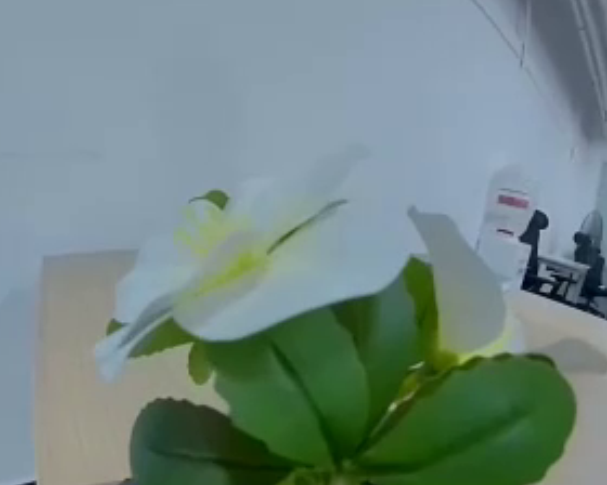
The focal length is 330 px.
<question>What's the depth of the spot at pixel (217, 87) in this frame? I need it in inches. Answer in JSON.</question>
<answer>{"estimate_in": 32.2}</answer>
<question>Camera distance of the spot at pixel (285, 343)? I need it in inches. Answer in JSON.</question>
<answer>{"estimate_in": 2.7}</answer>
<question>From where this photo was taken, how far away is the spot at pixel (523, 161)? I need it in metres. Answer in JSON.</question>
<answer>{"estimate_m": 2.340}</answer>
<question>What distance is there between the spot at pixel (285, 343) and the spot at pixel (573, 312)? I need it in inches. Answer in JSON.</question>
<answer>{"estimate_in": 36.3}</answer>
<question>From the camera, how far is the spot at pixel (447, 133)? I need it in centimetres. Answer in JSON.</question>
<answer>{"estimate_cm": 153.6}</answer>
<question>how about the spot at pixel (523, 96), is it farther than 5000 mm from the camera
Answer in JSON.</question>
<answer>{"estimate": false}</answer>
